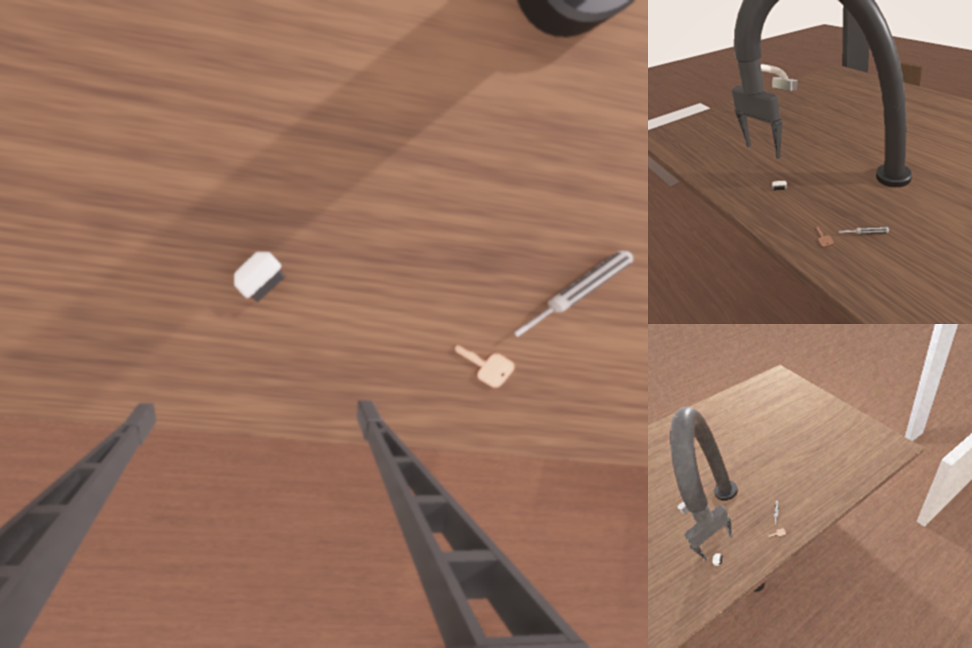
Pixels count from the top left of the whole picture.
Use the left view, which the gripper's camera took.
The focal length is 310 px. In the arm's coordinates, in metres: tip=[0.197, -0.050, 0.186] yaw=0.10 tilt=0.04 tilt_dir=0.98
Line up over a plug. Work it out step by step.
Plug: pixel (258, 275)
Spot straight below the gripper: (264, 327)
Error right in the picture ≈ -0.003 m
Error up in the picture ≈ 0.044 m
Picture right, in the arm's axes = (cos(yaw), sin(yaw)) = (cos(0.10), sin(0.10)) = (0.995, 0.100)
Picture up, in the arm's axes = (-sin(yaw), cos(yaw)) = (-0.100, 0.995)
Move = error right × picture right + error up × picture up = -0.003 × (0.995, 0.100) + 0.044 × (-0.100, 0.995) = (-0.007, 0.043) m
Goal = tip + move = (0.197, -0.050) + (-0.007, 0.043) = (0.190, -0.007) m
Distance to move = √((-0.007)² + 0.043²) = 0.044 m
Lined up to begin with (within 0.02 m)? 0.044 ≥ 0.02, so no
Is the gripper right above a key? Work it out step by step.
Key: pixel (489, 366)
Spot straight below the gripper: (264, 327)
Error right in the picture ≈ 0.201 m
Error up in the picture ≈ -0.037 m
Picture right, in the arm's axes = (cos(yaw), sin(yaw)) = (cos(0.10), sin(0.10)) = (0.995, 0.100)
Picture up, in the arm's axes = (-sin(yaw), cos(yaw)) = (-0.100, 0.995)
Move = error right × picture right + error up × picture up = 0.201 × (0.995, 0.100) + (-0.037) × (-0.100, 0.995) = (0.204, -0.017) m
Goal = tip + move = (0.197, -0.050) + (0.204, -0.017) = (0.401, -0.067) m
Distance to move = √(0.204² + (-0.017)²) = 0.205 m
Lined up (within 0.02 m)? 0.205 ≥ 0.02, so no
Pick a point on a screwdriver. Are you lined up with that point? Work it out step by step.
Screwdriver: pixel (584, 285)
Spot straight below the gripper: (264, 327)
Error right in the picture ≈ 0.261 m
Error up in the picture ≈ 0.037 m
Picture right, in the arm's axes = (cos(yaw), sin(yaw)) = (cos(0.10), sin(0.10)) = (0.995, 0.100)
Picture up, in the arm's axes = (-sin(yaw), cos(yaw)) = (-0.100, 0.995)
Move = error right × picture right + error up × picture up = 0.261 × (0.995, 0.100) + 0.037 × (-0.100, 0.995) = (0.256, 0.063) m
Goal = tip + move = (0.197, -0.050) + (0.256, 0.063) = (0.453, 0.013) m
Distance to move = √(0.256² + 0.063²) = 0.264 m
Lined up (within 0.02 m)? 0.264 ≥ 0.02, so no
